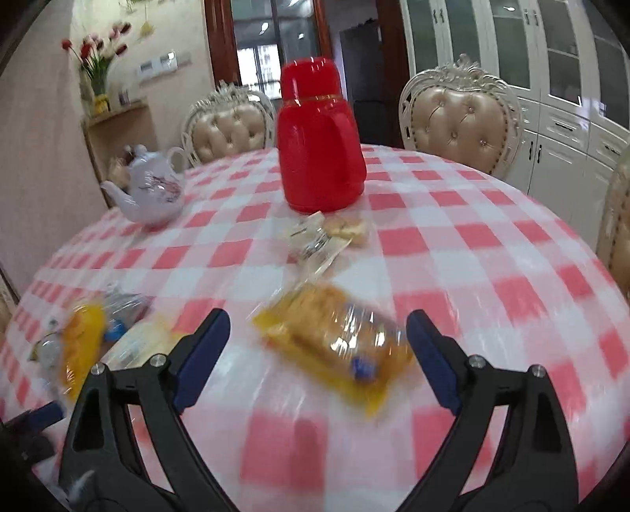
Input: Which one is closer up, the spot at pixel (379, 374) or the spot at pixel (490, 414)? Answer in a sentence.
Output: The nearer one is the spot at pixel (490, 414).
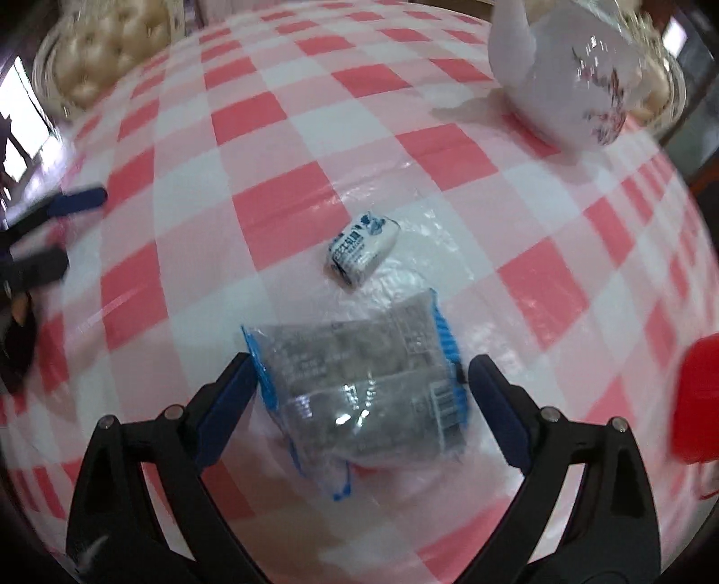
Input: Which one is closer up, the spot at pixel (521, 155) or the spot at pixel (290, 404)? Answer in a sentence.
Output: The nearer one is the spot at pixel (290, 404).
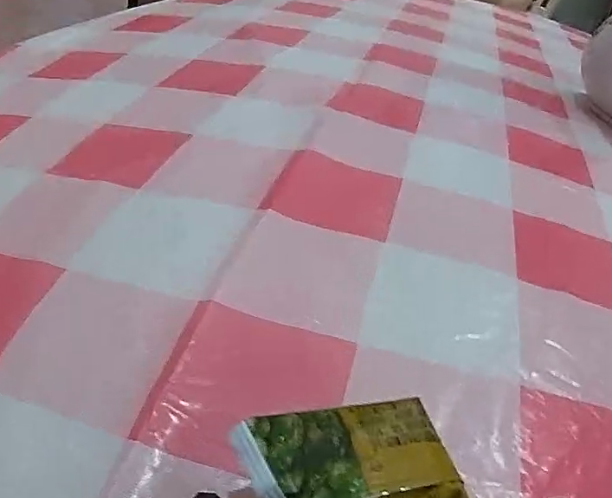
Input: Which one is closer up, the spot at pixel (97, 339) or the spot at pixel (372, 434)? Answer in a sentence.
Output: The nearer one is the spot at pixel (372, 434).
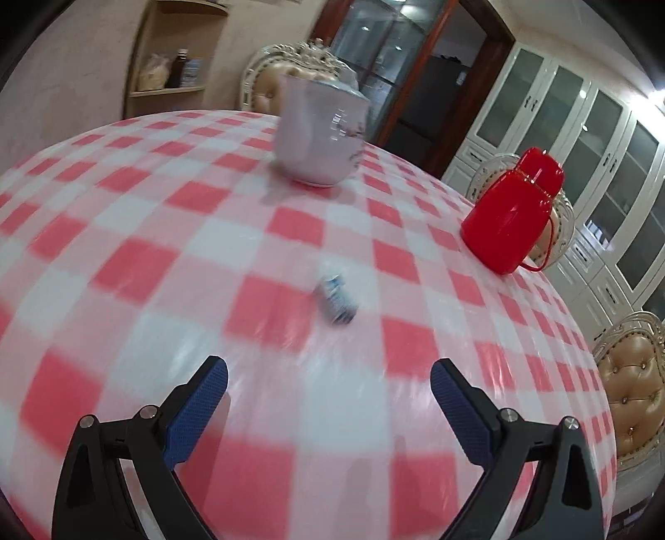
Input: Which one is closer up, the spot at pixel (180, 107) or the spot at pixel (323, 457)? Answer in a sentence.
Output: The nearer one is the spot at pixel (323, 457).
